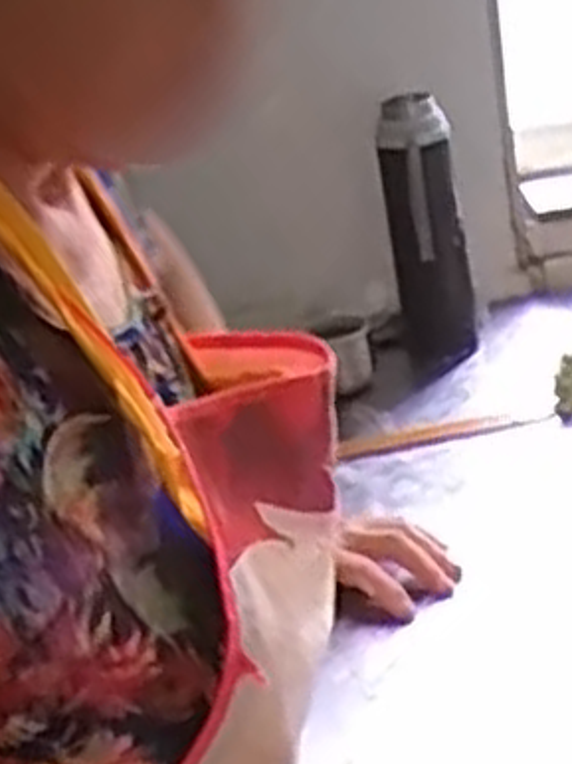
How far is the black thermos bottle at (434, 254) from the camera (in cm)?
113.0
